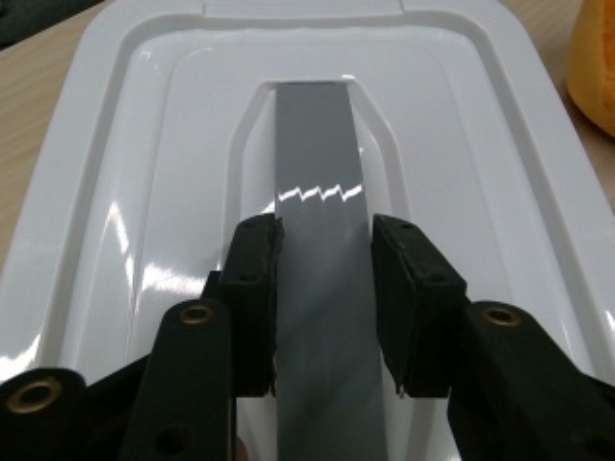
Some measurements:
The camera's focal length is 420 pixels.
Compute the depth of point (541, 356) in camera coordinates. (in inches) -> It's about 2.5 in away.
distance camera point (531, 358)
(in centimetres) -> Depth: 6.2 cm.
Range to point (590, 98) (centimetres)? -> 29.3 cm or so.
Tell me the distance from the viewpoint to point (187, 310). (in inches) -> Point (187, 310) sits about 2.8 in away.
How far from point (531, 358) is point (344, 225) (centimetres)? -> It's about 6.2 cm.
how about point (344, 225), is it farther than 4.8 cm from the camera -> yes
